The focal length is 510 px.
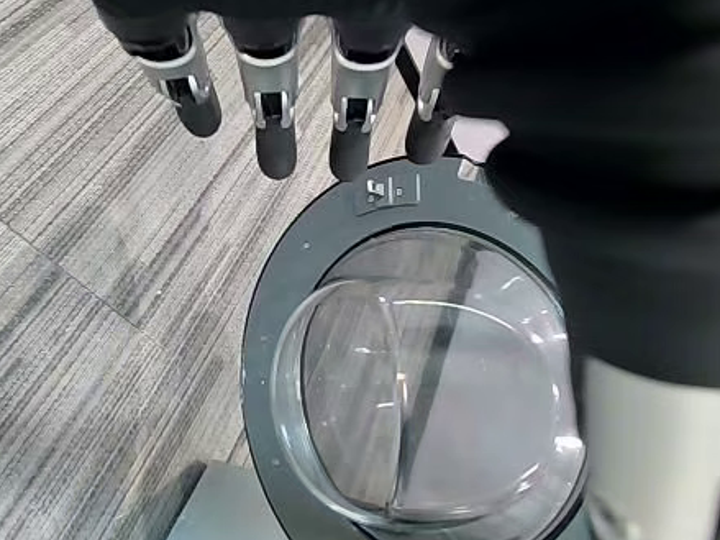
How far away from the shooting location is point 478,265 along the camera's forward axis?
42.3cm

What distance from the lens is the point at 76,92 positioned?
60.3cm

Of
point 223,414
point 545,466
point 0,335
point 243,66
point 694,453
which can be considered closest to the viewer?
point 694,453

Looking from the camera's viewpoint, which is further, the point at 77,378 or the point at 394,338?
the point at 77,378

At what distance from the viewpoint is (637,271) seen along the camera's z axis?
5.6cm

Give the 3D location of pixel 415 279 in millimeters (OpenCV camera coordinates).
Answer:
(47, 8, 445)

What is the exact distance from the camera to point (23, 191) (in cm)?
55.1

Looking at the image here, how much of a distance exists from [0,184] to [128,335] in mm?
228

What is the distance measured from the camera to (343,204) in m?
0.49

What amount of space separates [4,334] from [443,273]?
1.530 ft

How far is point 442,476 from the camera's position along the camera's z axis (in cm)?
43.2

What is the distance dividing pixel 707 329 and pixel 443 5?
0.151 feet

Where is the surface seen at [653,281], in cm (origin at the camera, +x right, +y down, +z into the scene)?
(3.0, 0.1, 5.6)

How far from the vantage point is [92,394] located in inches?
23.71

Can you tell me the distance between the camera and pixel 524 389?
1.331 feet

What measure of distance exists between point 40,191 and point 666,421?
2.144 ft

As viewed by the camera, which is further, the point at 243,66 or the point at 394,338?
the point at 394,338

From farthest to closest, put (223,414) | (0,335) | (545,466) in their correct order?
(223,414)
(0,335)
(545,466)

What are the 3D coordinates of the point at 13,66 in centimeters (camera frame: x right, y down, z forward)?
(-39.0, -22.9, 54.8)

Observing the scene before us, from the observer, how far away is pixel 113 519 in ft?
2.02

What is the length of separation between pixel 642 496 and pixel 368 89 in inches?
4.09

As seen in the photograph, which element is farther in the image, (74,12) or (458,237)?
(74,12)

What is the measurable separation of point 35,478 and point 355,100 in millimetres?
606
